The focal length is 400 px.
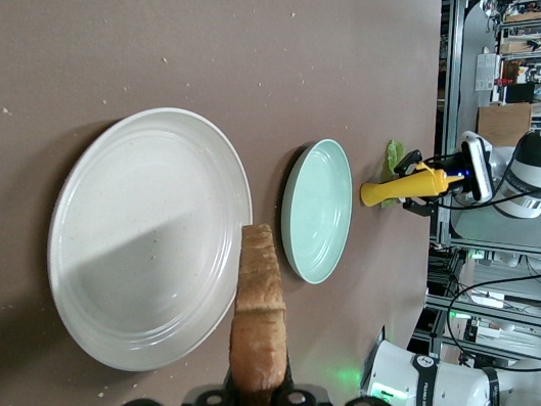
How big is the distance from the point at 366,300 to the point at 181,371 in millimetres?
569

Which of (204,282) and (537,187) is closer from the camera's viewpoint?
(204,282)

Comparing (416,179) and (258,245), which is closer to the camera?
(258,245)

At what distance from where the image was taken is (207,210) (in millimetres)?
371

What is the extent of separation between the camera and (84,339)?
0.847ft

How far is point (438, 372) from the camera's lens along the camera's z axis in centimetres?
85.6

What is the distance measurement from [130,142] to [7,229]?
3.79 inches

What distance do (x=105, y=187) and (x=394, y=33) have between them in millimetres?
751

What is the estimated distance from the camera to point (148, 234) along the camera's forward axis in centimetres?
31.6

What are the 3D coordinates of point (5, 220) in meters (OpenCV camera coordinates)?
(-0.152, 0.010, 0.231)

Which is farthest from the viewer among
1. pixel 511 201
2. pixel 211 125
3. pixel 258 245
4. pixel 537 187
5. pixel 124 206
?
pixel 511 201

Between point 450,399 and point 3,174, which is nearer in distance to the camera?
point 3,174

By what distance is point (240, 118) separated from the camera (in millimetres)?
411

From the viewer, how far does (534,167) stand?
739mm

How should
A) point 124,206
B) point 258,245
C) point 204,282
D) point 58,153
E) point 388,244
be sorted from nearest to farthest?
1. point 258,245
2. point 58,153
3. point 124,206
4. point 204,282
5. point 388,244

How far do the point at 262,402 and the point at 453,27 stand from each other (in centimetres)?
203.6

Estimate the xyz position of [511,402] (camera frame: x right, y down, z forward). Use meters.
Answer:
(0.503, 0.416, 0.783)

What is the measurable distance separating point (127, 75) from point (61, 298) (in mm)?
160

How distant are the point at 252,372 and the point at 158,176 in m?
0.23

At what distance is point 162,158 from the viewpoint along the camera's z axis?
0.32 meters

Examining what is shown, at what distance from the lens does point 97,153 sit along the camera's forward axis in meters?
0.27

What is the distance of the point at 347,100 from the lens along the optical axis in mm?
646

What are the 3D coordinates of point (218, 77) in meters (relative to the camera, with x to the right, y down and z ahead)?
(-0.048, -0.117, 0.376)
